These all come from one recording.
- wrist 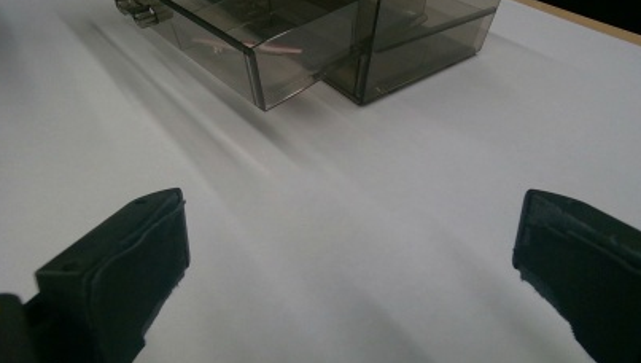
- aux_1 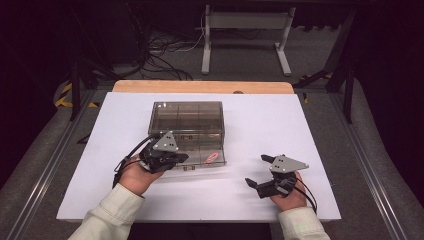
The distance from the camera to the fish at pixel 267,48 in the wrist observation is 147 mm.
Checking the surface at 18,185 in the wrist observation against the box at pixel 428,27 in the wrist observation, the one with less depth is the surface at 18,185 in the wrist observation.
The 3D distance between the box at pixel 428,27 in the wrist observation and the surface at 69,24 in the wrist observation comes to 277 mm.
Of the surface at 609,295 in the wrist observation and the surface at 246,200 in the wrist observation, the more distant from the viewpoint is the surface at 246,200 in the wrist observation.
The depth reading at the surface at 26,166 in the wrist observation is 164 mm.
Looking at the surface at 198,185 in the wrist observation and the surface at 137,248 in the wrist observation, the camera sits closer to the surface at 137,248 in the wrist observation.
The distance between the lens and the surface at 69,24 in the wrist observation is 272 mm.
